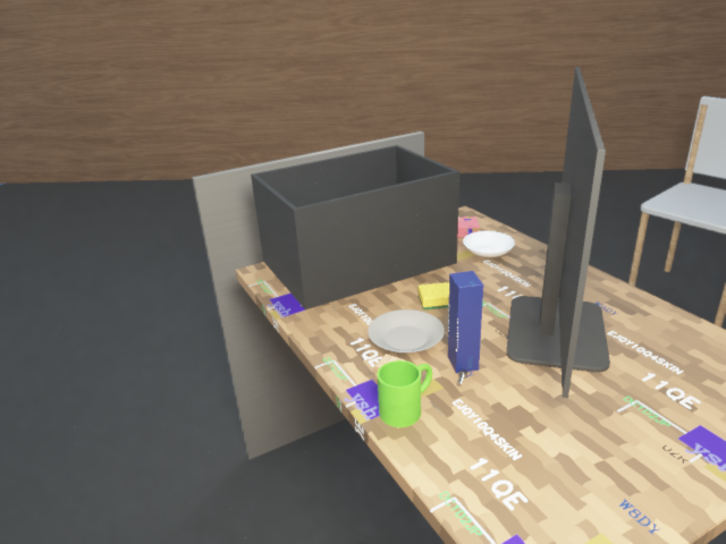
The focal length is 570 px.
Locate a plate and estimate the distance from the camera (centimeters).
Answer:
[406,331], 108.3 centimeters

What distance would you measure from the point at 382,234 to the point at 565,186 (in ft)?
1.27

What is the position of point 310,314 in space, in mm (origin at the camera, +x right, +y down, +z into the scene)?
(-107, 86, 1162)

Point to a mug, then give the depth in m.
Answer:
(402, 399), 0.840 m

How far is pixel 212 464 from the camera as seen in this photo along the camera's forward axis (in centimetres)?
189.7

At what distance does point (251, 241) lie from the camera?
5.238 ft

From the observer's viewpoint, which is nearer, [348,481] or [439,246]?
[439,246]

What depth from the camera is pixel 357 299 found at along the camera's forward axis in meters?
1.20

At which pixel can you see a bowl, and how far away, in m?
(488, 244), 1.396 m

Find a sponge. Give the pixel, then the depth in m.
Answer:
[435, 296], 1.146 m

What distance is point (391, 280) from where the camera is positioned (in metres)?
1.25

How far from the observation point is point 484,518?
71.7 centimetres

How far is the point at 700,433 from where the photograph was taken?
32.43 inches

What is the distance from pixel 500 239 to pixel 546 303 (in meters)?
0.40

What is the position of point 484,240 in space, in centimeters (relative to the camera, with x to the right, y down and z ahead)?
(29.8, -7.6, 140.3)

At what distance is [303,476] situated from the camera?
1831 millimetres

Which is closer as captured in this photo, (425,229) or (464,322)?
(464,322)

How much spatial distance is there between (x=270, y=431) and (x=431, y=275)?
0.93 m

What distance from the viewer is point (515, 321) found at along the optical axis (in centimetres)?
108.5

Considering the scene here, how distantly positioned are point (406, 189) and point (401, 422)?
0.51 m
